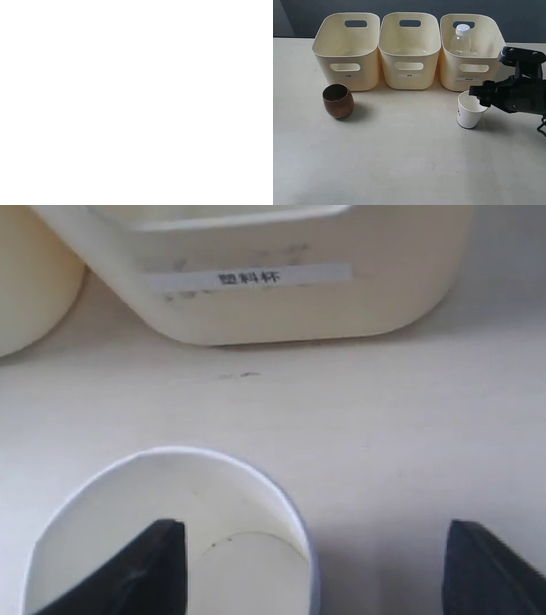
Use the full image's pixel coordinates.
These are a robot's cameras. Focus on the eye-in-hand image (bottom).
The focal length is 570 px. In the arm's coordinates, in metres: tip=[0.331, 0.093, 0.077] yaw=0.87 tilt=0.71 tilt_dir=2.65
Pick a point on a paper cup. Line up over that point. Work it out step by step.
Paper cup: at (247, 600)
Spot straight below the gripper: (359, 580)
Gap right in the image ≈ -0.042 m
Gap up in the image ≈ -0.007 m
Image right, in the arm's axes = (cos(yaw), sin(yaw)) = (cos(0.87), sin(0.87)) = (0.645, 0.764)
Image up, in the arm's axes = (-sin(yaw), cos(yaw)) = (-0.764, 0.645)
Move = gap right × image right + gap up × image up = -0.042 × (0.645, 0.764) + (-0.007) × (-0.764, 0.645) = (-0.022, -0.037) m
Target = tip + move = (0.331, 0.093) + (-0.022, -0.037) = (0.309, 0.056) m
Distance to move = √((-0.022)² + (-0.037)²) = 0.043 m
Lined up before the move (within 0.02 m)? 0.043 ≥ 0.02, so no
